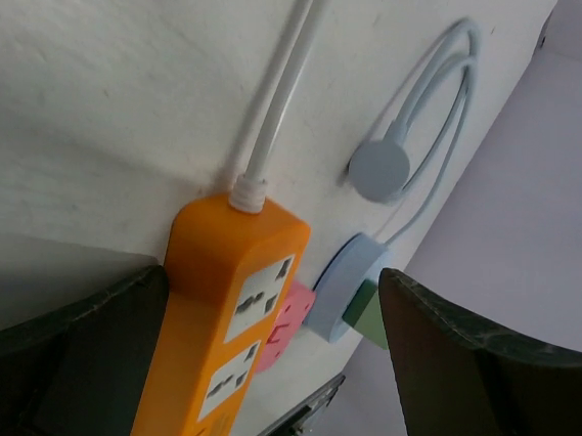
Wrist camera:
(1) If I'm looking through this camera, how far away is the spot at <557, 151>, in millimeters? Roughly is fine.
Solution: Somewhere near 732 mm.
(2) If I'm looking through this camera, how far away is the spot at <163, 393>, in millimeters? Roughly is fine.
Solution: Somewhere near 162 mm.
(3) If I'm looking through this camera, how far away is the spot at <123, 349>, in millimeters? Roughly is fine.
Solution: Somewhere near 111 mm.
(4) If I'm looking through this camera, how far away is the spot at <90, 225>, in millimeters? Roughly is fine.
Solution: Somewhere near 115 mm.
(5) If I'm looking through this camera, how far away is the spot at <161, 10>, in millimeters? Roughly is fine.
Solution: Somewhere near 100 mm.
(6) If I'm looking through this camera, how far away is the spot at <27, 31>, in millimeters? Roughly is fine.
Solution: Somewhere near 79 mm.
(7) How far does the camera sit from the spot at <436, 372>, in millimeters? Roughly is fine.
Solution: I'd say 91 mm.
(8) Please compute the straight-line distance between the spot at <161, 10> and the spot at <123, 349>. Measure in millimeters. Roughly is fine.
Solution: Straight line: 90 mm.
